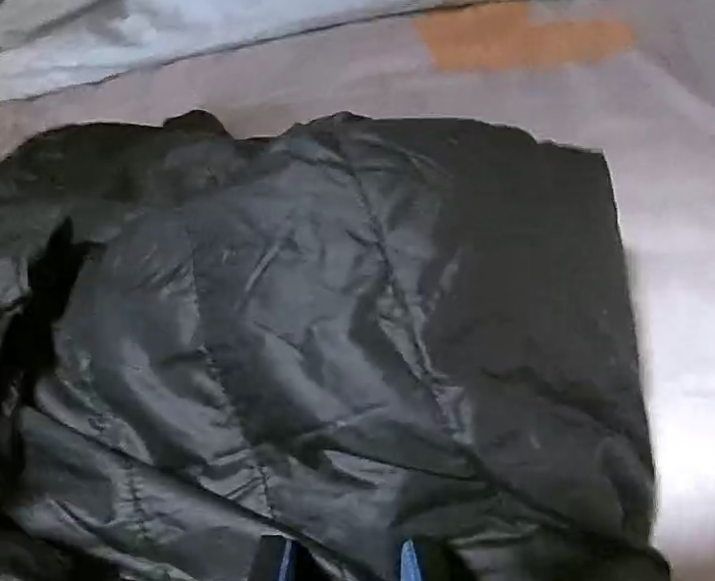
(1) Point [67, 328] nearer to the lens than point [273, 462]?
Solution: No.
(2) What's the camera depth reading for point [520, 224]?
Solution: Close to 5.7 in.
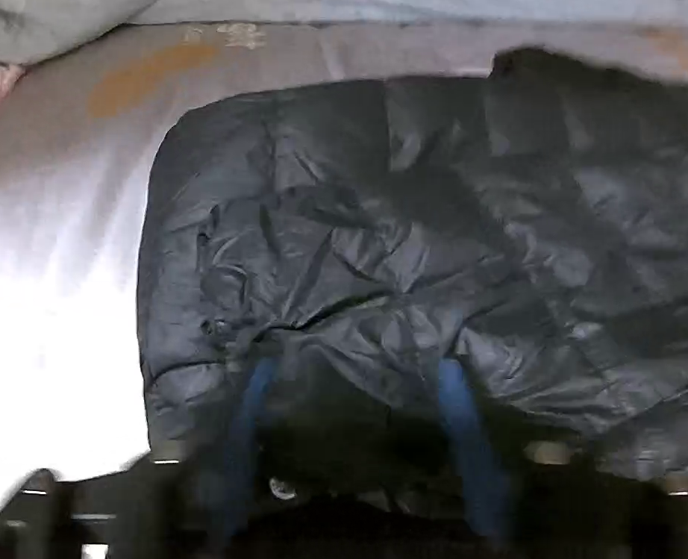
(3) Point [230, 87] nearer to the lens than point [224, 216]?
Solution: No.
(4) What's the camera depth reading for point [113, 369]?
Solution: Close to 7.6 in.
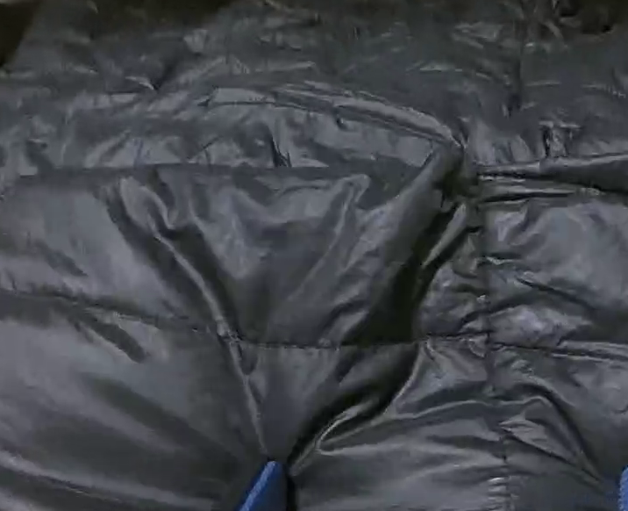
(5) Point [153, 475] nearer to the lens than point [435, 192]?
Solution: Yes.
(6) What's the camera depth reading for point [319, 283]?
Solution: Close to 5.4 in.
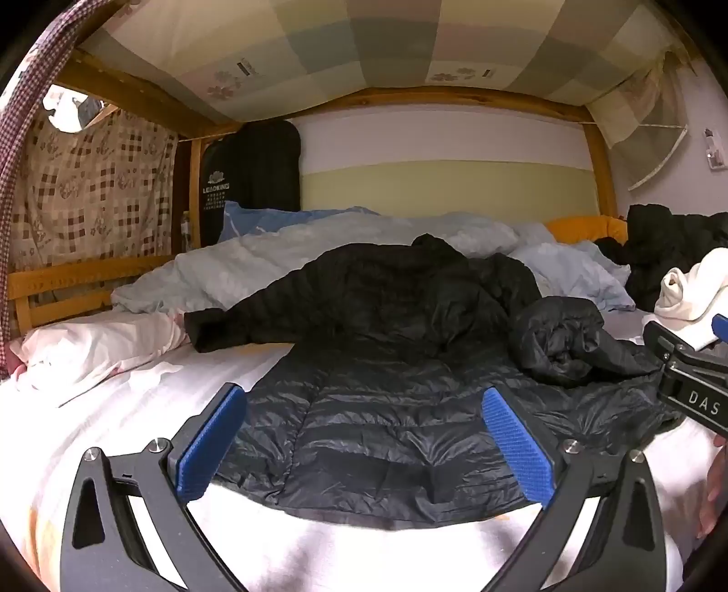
(7) Point [329, 95] nearer to the lens than point [356, 263]?
Solution: No.
(8) What's the camera depth reading for point [137, 401]?
Solution: Close to 11.0 in.
